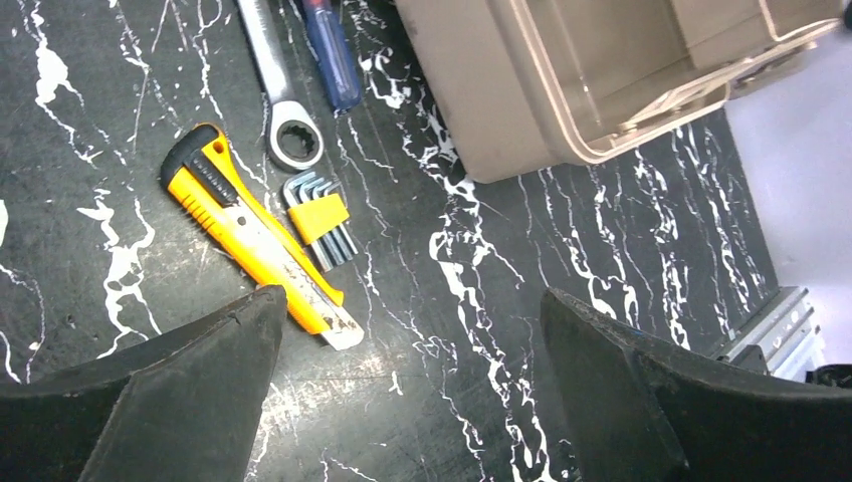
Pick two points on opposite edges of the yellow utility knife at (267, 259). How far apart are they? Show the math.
Real span ≈ 13.5 cm
Endpoints: (179, 141), (332, 346)
Apparent span = √((332 - 179)² + (346 - 141)²) = 256 px
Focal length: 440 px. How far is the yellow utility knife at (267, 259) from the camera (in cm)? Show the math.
Distance from the camera = focal length · real span / apparent span = 440 · 13.5 / 256 = 23.2 cm
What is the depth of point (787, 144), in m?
0.594
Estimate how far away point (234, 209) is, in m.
0.226
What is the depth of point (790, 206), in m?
0.611
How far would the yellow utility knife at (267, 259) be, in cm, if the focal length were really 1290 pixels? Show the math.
Distance from the camera = focal length · real span / apparent span = 1290 · 13.5 / 256 = 68.0 cm
